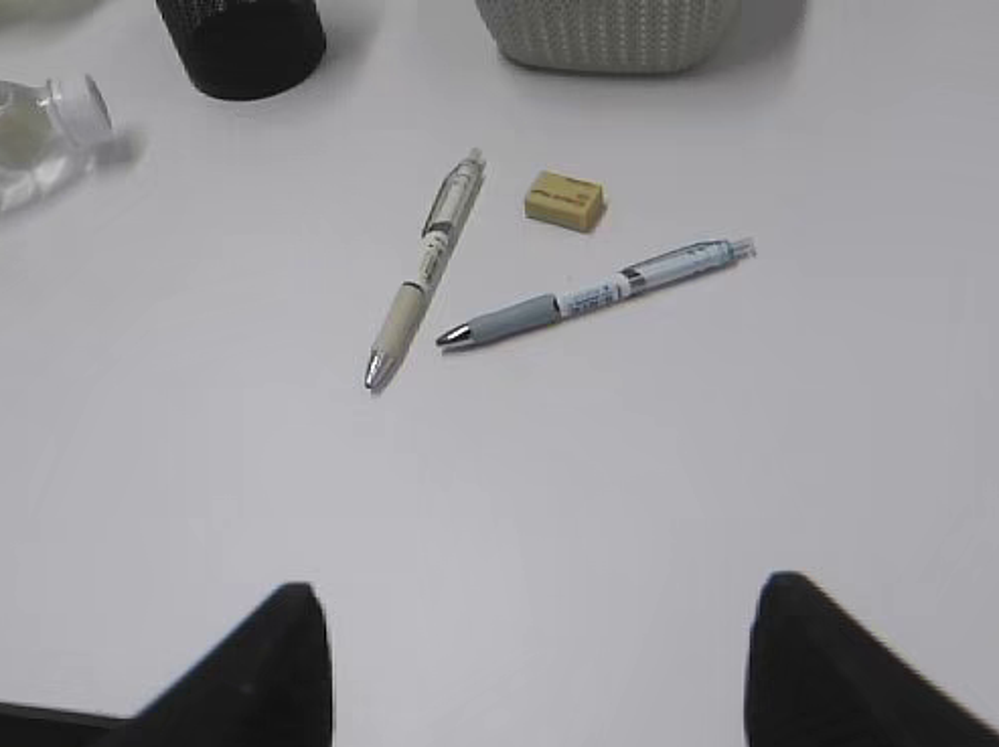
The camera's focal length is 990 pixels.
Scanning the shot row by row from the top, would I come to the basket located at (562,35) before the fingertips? Yep.
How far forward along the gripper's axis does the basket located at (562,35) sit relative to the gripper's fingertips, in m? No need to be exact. 0.43 m ahead.
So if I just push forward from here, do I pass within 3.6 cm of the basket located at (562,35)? Nope.
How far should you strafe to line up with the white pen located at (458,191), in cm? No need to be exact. 3 cm left to line up with the white pen located at (458,191).
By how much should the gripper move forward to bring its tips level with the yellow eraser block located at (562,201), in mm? Around 355 mm to go.
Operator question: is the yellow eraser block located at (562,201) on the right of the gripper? Yep.
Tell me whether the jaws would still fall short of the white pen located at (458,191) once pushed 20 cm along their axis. Yep.
